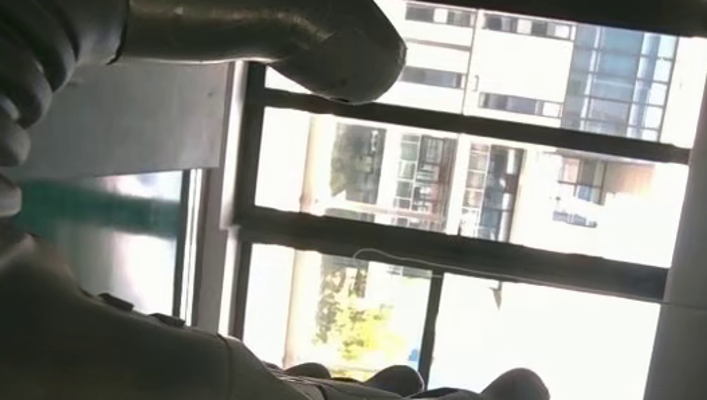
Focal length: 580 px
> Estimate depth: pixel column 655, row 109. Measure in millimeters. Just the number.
1618
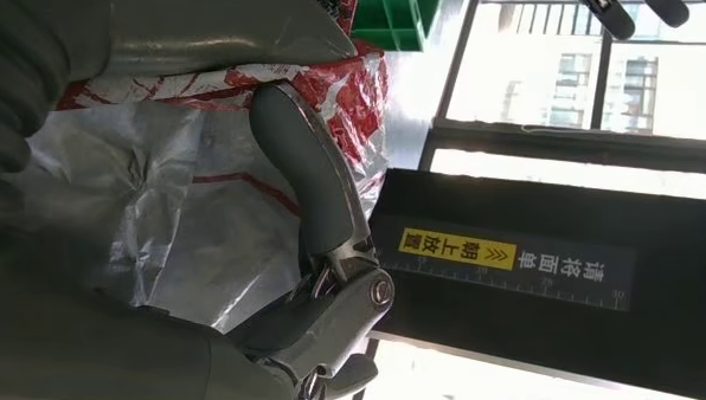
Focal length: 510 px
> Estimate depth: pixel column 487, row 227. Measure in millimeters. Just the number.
370
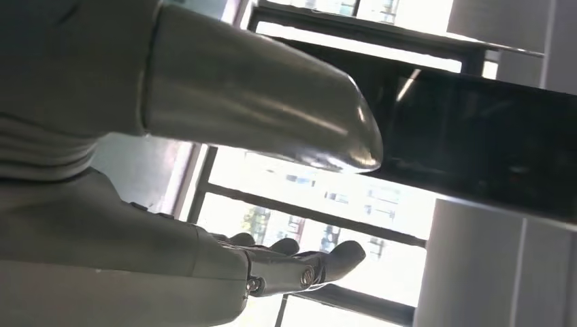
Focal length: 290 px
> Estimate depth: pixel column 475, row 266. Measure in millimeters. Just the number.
1338
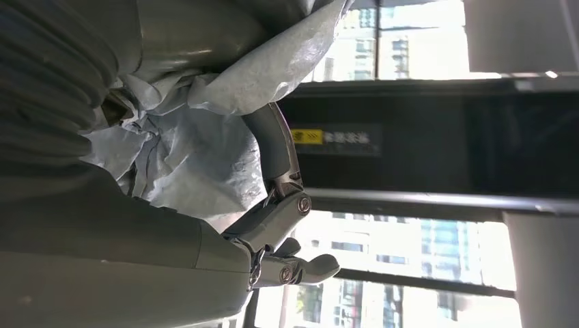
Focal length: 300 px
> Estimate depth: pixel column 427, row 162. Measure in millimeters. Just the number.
338
